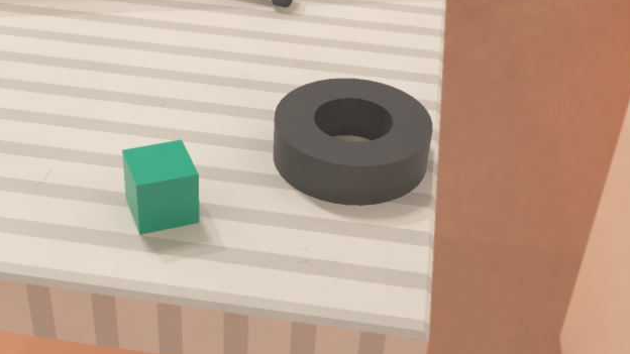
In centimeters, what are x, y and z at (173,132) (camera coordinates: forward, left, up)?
(40.6, 6.0, 1.9)

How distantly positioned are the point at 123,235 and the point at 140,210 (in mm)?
13

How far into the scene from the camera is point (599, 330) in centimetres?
117.5

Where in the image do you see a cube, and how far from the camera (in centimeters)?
(161,187), 34.2 centimeters

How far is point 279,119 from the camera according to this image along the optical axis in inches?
15.11

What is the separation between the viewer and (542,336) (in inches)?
55.31

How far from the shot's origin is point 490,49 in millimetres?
2081

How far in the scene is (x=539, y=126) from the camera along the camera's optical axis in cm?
184.9

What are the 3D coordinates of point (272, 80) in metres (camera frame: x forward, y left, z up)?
(0.444, 0.020, 0.045)

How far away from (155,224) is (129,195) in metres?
0.016

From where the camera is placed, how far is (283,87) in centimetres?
44.0

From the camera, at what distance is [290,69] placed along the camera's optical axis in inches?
17.83

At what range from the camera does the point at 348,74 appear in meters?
0.452

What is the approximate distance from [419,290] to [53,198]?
144 mm
